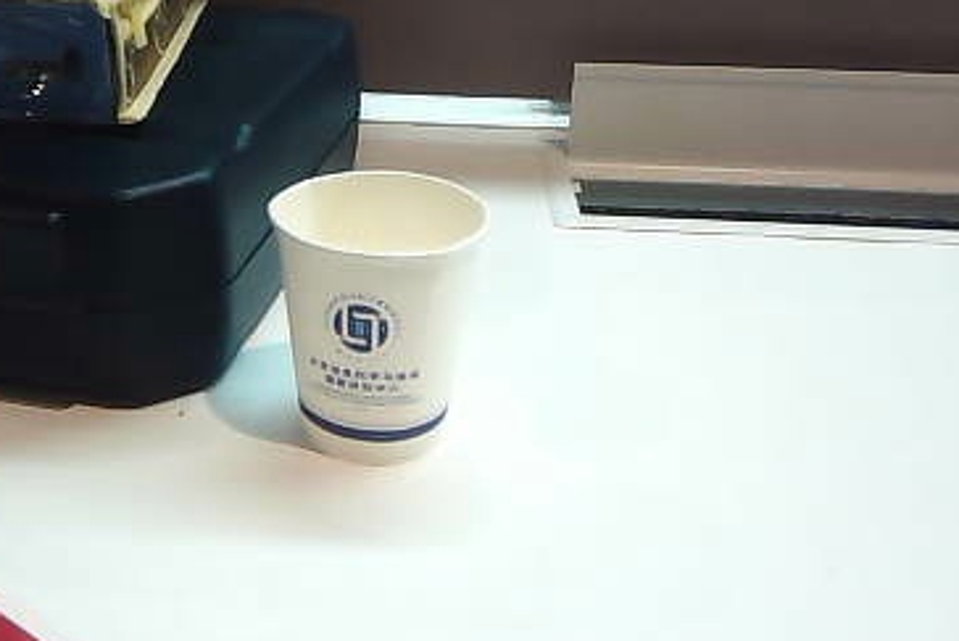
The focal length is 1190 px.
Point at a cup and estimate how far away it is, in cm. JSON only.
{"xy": [356, 370], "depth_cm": 39.7}
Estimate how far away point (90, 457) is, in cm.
42.2
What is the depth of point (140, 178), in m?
0.42
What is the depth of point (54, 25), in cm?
44.1
